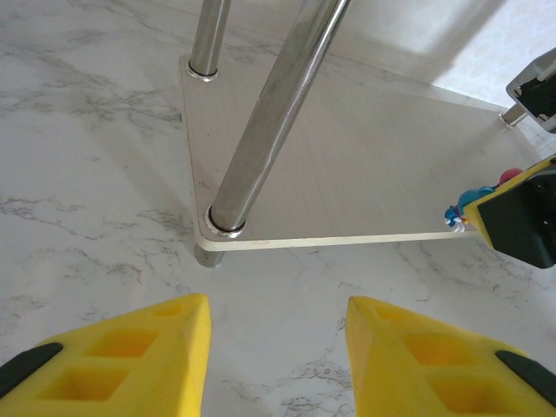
Guess how far point x=304, y=305 is from the lens. Roughly is fine. Write numbers in words.
thirty centimetres
Tell me if point x=234, y=218 is beyond 10 centimetres from the camera. Answer yes or no.
yes
Nearer to camera: point x=102, y=330, or point x=444, y=256?
point x=102, y=330
Would you say point x=14, y=319 or point x=445, y=136 is farther from the camera?
point x=445, y=136
How far does point x=444, y=256 sit from point x=445, y=136? Roughly is fine. Write numbers in words.
fifteen centimetres
So how far away from us is point x=142, y=256 in this picture? Roughly is fine. Write numbers in words.
twenty-seven centimetres
